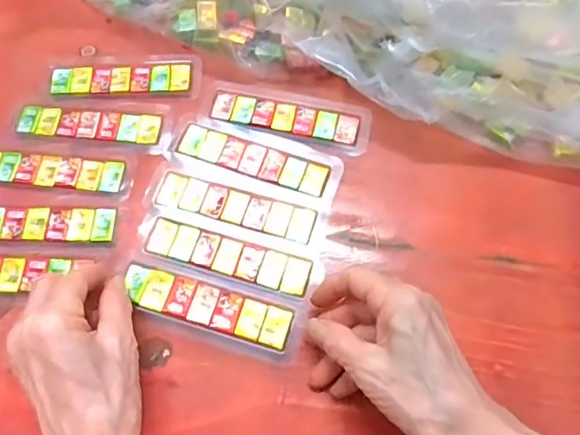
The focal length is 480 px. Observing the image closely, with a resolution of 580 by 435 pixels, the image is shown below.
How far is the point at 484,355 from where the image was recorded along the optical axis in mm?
331

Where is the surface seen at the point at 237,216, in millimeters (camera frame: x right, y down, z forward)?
(-40, -1, 357)

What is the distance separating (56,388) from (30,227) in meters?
0.156

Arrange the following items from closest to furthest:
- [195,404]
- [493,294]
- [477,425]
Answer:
[477,425] → [195,404] → [493,294]

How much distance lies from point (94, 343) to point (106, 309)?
31 millimetres

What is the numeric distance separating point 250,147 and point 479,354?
0.224 metres

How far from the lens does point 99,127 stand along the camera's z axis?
15.23 inches

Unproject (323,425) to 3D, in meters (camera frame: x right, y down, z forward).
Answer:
(0.021, 0.134, 0.309)

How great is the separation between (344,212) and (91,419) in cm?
21.8

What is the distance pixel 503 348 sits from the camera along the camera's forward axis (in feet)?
1.089

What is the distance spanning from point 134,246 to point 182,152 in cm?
8.5

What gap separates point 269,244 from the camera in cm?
34.9

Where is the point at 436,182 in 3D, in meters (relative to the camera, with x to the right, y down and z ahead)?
(0.113, -0.027, 0.373)

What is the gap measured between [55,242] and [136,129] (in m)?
0.109

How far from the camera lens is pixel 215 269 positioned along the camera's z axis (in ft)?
1.109

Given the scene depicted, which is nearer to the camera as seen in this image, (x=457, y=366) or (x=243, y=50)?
(x=457, y=366)

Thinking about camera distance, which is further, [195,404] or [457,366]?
[195,404]

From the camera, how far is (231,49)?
39.8cm

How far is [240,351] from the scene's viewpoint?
12.81 inches

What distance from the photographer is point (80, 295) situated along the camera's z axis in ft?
0.885

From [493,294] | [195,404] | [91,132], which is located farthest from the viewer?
[91,132]

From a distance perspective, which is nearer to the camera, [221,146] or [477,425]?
[477,425]

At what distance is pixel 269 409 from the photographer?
313 millimetres
